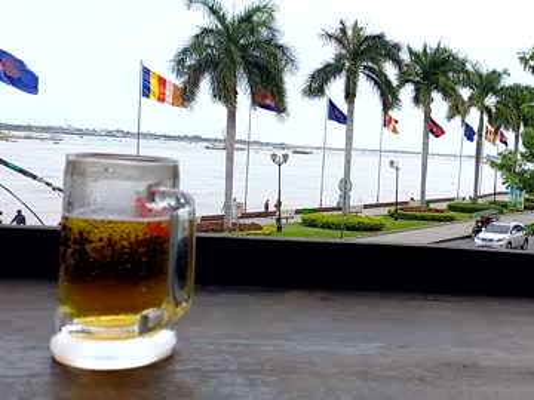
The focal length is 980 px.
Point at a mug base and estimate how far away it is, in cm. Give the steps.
Position in the image: (111, 351)
Endpoints: (52, 353), (172, 348)
Size in pixels = √((172 − 52)² + (353 − 348)²) = 120 px
Real size ≈ 8.2 cm
Distance from the camera = focal length × real size ÷ size in pixels = 980 × 8.2 ÷ 120 = 67.0 cm
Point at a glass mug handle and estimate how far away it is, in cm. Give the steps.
Position in the image: (177, 248)
Endpoints: (172, 188), (180, 317)
Size in pixels = √((180 − 172)² + (317 − 188)²) = 129 px
Real size ≈ 8.8 cm
Distance from the camera = focal length × real size ÷ size in pixels = 980 × 8.8 ÷ 129 = 66.9 cm
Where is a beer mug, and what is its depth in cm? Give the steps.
Position in the image: (122, 261)
Endpoints: (111, 368), (132, 156)
Size in pixels = √((132 − 111)² + (368 − 156)²) = 213 px
Real size ≈ 14.5 cm
Distance from the camera = focal length × real size ÷ size in pixels = 980 × 14.5 ÷ 213 = 66.7 cm
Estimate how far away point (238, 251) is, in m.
0.76
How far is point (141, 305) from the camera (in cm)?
67.0
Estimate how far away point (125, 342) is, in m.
0.67
